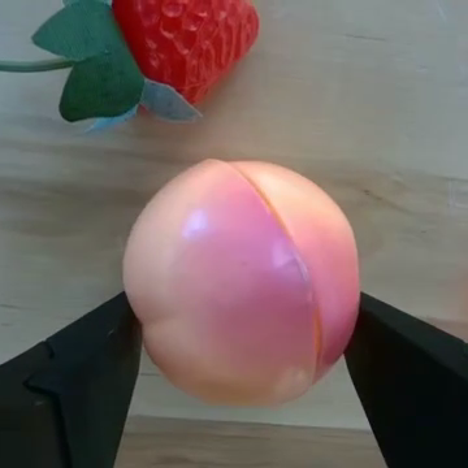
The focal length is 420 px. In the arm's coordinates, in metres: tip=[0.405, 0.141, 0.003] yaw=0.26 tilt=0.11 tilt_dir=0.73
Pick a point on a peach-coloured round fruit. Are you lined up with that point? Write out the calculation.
Peach-coloured round fruit: pixel (239, 293)
Going straight down, the gripper lands at: (250, 311)
Gap right in the picture ≈ -0.007 m
Gap up in the picture ≈ 0.017 m
Picture right, in the arm's axes = (cos(yaw), sin(yaw)) = (cos(0.26), sin(0.26)) = (0.966, 0.257)
Picture up, in the arm's axes = (-sin(yaw), cos(yaw)) = (-0.257, 0.966)
Move = gap right × picture right + gap up × picture up = -0.007 × (0.966, 0.257) + 0.017 × (-0.257, 0.966) = (-0.011, 0.015) m
Target = tip + move = (0.405, 0.141) + (-0.011, 0.015) = (0.394, 0.156) m
Distance to move = √((-0.011)² + 0.015²) = 0.019 m
Lined up (within 0.02 m)? 0.019 < 0.02, so yes
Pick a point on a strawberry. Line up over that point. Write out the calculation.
Strawberry: pixel (181, 38)
Going straight down, the gripper lands at: (250, 311)
Gap right in the picture ≈ -0.017 m
Gap up in the picture ≈ 0.062 m
Picture right, in the arm's axes = (cos(yaw), sin(yaw)) = (cos(0.26), sin(0.26)) = (0.966, 0.257)
Picture up, in the arm's axes = (-sin(yaw), cos(yaw)) = (-0.257, 0.966)
Move = gap right × picture right + gap up × picture up = -0.017 × (0.966, 0.257) + 0.062 × (-0.257, 0.966) = (-0.032, 0.056) m
Target = tip + move = (0.405, 0.141) + (-0.032, 0.056) = (0.373, 0.197) m
Distance to move = √((-0.032)² + 0.056²) = 0.064 m
Lined up before moving (within 0.02 m)? 0.064 ≥ 0.02, so no
